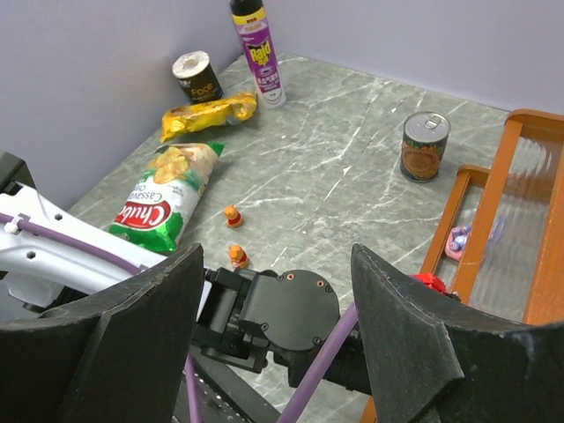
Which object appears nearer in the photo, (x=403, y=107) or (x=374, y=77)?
(x=403, y=107)

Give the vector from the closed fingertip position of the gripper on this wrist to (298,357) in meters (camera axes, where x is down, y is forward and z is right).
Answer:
(0.078, 0.076, 0.011)

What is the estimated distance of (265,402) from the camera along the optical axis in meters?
0.497

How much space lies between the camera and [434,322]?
6.7cm

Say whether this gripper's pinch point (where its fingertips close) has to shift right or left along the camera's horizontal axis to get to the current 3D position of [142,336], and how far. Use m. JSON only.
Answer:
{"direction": "left", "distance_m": 0.032}

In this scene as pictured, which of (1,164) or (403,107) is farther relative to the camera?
(403,107)

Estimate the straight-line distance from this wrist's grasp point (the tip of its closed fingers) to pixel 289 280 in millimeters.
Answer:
102

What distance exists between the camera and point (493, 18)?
597 mm

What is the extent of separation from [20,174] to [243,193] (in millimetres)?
460

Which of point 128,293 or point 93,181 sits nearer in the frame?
point 128,293

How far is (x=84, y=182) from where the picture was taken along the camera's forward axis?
32.65 inches

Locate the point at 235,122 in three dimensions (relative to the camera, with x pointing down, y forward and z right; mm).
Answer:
(-205, 814, -126)

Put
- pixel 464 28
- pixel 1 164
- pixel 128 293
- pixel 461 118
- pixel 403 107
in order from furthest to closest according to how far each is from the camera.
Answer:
pixel 403 107 → pixel 461 118 → pixel 464 28 → pixel 1 164 → pixel 128 293

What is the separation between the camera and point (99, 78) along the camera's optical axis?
762mm

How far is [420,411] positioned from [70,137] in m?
0.885

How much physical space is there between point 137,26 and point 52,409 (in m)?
0.905

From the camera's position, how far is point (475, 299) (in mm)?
513

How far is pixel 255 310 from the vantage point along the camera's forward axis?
0.238 meters

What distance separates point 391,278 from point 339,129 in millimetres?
699

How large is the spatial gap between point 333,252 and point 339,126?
1.021 ft

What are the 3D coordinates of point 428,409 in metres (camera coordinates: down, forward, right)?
(0.041, 0.070, 0.029)

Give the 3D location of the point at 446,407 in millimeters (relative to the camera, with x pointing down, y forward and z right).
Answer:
(37, 64, 29)

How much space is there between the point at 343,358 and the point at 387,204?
0.406 metres

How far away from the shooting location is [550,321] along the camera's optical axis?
22.3cm

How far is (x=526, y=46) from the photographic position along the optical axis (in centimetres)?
59.8

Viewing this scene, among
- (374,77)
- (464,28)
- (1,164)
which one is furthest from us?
(374,77)

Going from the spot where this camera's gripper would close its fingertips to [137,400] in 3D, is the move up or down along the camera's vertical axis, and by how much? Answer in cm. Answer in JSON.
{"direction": "down", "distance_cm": 2.9}
